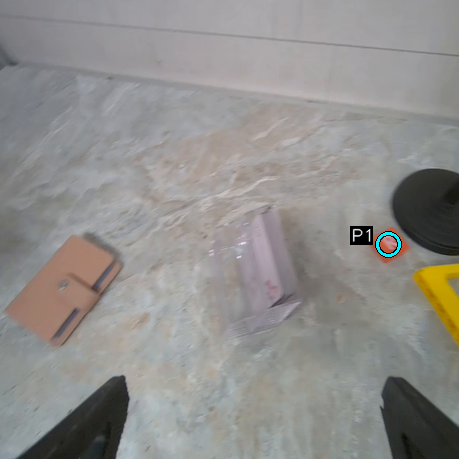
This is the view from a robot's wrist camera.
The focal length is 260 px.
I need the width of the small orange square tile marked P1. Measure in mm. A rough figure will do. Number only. 36
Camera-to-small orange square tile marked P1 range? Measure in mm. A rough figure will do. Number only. 306
